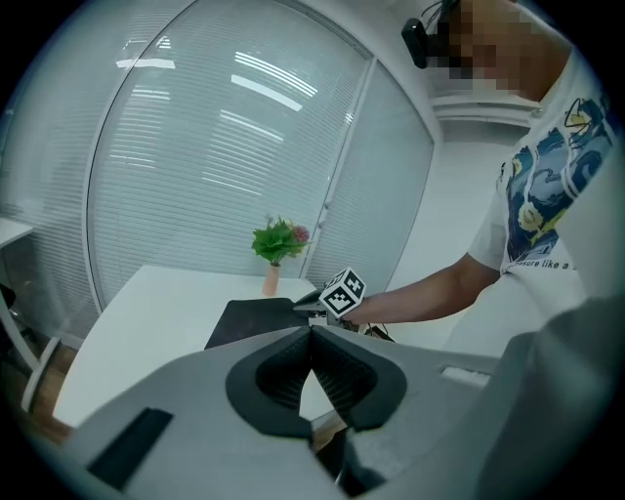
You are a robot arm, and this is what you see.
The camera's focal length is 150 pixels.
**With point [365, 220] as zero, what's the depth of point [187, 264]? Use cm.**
-46.9

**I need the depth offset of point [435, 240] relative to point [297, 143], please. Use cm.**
62.2

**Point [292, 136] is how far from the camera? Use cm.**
58.3

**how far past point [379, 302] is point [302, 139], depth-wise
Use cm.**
30.6

